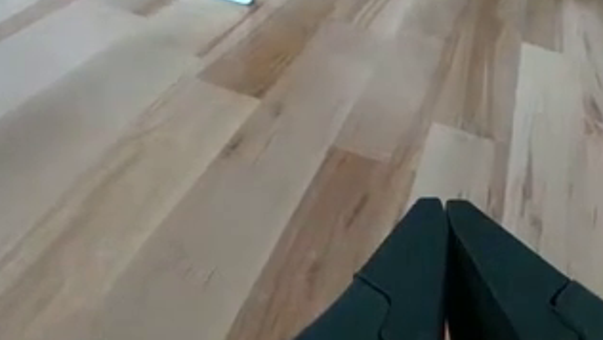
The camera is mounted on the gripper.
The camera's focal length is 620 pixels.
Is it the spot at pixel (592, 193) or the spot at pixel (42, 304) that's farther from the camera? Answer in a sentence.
The spot at pixel (592, 193) is the more distant one.

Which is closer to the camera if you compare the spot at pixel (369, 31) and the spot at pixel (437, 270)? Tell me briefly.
The spot at pixel (437, 270), it seems.

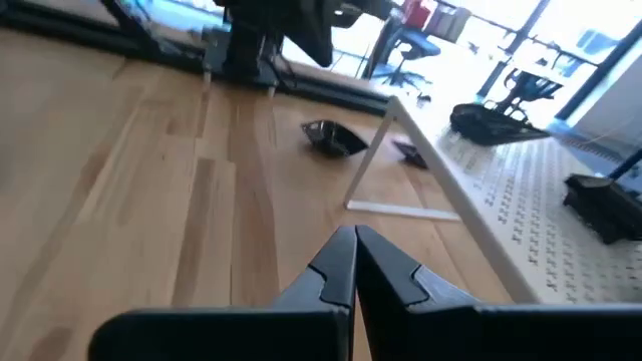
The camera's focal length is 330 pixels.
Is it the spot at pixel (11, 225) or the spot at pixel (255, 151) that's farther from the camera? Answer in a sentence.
The spot at pixel (255, 151) is the more distant one.

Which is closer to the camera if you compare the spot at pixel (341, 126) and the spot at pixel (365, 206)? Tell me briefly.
The spot at pixel (365, 206), it seems.

